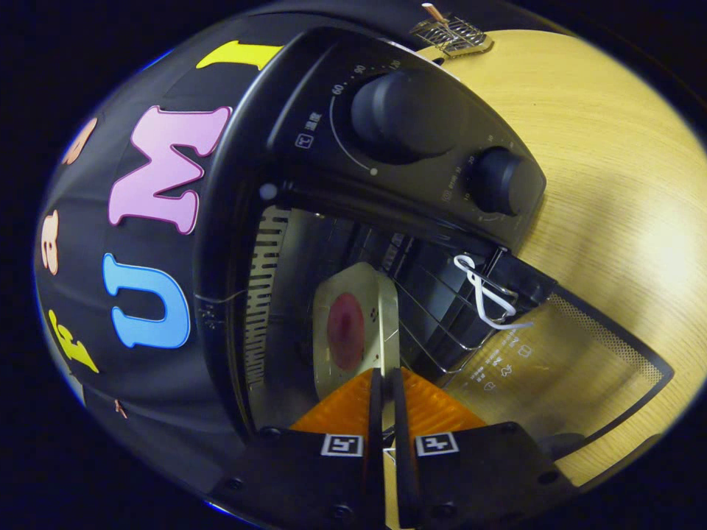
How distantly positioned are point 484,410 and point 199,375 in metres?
0.832

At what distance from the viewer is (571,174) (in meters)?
0.115

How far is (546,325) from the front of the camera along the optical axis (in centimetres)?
13.0

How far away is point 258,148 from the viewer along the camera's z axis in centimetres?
5.7

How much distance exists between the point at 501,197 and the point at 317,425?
13.8cm

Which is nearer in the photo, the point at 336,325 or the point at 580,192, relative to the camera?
the point at 580,192

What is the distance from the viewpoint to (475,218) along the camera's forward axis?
105mm

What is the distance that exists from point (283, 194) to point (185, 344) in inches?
30.54

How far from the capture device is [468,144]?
0.080m

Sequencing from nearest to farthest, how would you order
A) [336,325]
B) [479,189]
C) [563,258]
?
[479,189] → [563,258] → [336,325]

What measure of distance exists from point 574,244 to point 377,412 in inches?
6.98

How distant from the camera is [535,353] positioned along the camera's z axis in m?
0.132

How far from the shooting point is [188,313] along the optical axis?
55.1cm

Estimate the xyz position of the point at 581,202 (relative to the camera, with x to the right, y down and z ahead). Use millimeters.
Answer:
(163, -56, 111)

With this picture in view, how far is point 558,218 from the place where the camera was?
13.0 centimetres

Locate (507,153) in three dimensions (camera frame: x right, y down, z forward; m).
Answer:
(0.068, -0.060, 0.082)

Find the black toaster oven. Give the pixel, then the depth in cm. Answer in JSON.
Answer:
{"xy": [319, 147], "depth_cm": 6.2}

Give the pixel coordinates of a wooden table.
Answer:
[643,221]

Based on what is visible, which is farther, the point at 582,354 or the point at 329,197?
the point at 582,354
